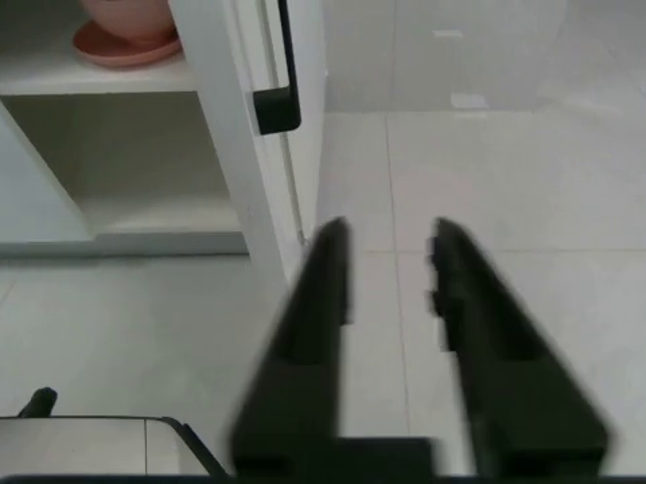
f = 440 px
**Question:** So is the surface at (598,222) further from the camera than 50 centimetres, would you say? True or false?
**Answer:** True.

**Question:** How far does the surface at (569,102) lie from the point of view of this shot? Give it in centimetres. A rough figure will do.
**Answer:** It's 112 centimetres away.

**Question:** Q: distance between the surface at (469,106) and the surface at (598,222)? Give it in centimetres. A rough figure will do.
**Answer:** That's roughly 49 centimetres.

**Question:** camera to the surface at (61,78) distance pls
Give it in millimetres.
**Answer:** Approximately 625 millimetres.

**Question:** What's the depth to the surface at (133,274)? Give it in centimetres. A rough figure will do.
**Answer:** Roughly 81 centimetres from the viewpoint.

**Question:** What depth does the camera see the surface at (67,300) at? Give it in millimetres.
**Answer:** I'd estimate 796 millimetres.

